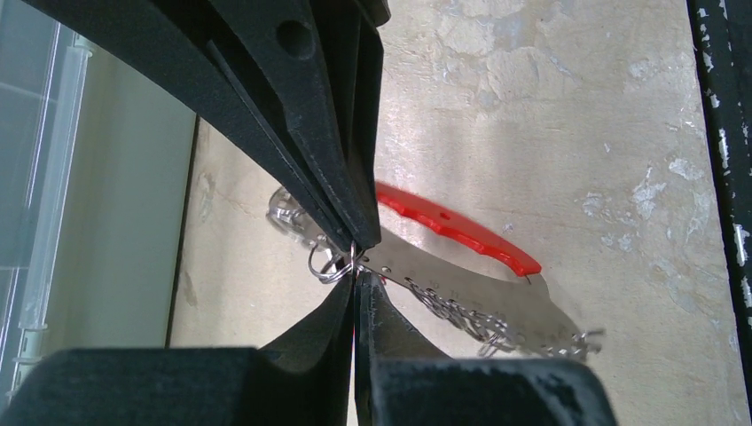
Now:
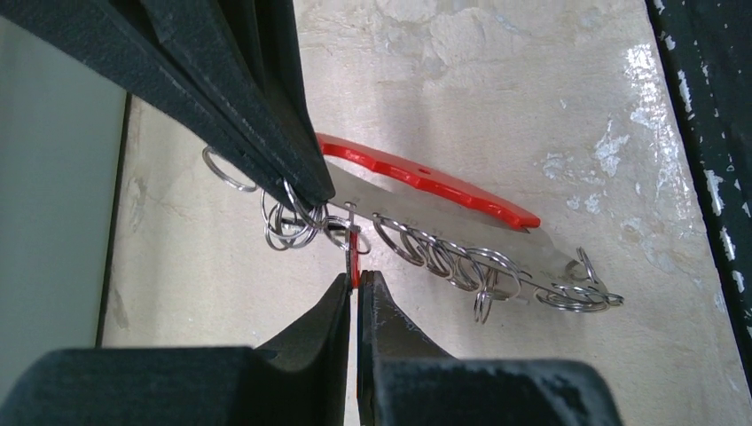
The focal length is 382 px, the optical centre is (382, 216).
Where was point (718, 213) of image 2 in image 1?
[742, 264]
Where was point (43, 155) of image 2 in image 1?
[135, 155]
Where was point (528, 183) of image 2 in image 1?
[568, 217]
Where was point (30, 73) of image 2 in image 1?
[129, 83]
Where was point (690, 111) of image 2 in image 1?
[726, 167]
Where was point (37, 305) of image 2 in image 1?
[128, 283]
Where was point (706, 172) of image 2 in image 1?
[734, 226]
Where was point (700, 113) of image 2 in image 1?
[735, 170]
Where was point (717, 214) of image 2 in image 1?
[741, 264]
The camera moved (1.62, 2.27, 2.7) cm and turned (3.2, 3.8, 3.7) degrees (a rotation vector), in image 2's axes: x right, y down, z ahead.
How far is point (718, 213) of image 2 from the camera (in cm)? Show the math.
Match in image 1: (742, 264)
Lens distortion: small
Corrected for the turn = (742, 264) rotated by (-3.2, -3.8, -3.7) degrees = (702, 261)
Shift in y = 261 - 213 = 48 px
Pixels from centre = 261 - 216 = 45 px
Depth = (focal length * move down - pixels from centre * move ahead) / shift = (382 * 2.27 - 45 * 2.7) / 48 = (867.14 - 121.5) / 48 = 745.64 / 48 = 15.5 cm
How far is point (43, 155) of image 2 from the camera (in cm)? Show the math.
Match in image 1: (135, 155)
Lens distortion: small
Corrected for the turn = (135, 155) rotated by (-3.2, -3.8, -3.7) degrees = (96, 192)
Shift in x = 96 - 43 = 53 px
Pixels from centre = 96 - 382 = -286 px
Depth = (focal length * move right - pixels from centre * move ahead) / shift = (382 * 1.62 - (-286) * 2.7) / 53 = (618.84 - (-772.2)) / 53 = 1391.04 / 53 = 26.2 cm
